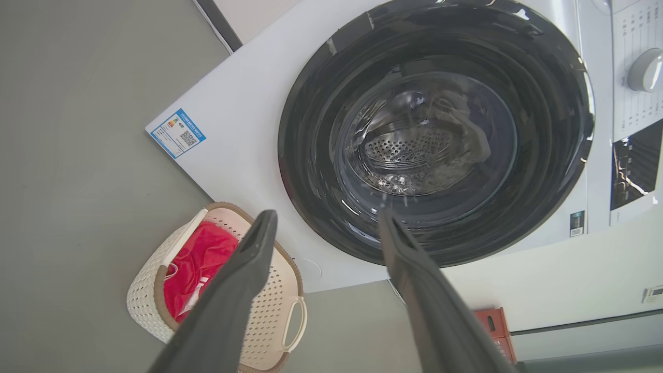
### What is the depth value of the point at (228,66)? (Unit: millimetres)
around 466 mm

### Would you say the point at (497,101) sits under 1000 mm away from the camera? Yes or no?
yes

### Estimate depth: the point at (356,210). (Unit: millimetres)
around 582 mm

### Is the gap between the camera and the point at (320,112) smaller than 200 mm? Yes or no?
no

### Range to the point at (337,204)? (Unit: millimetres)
around 568 mm

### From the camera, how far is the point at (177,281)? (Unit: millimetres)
around 440 mm

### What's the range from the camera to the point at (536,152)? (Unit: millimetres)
around 420 mm

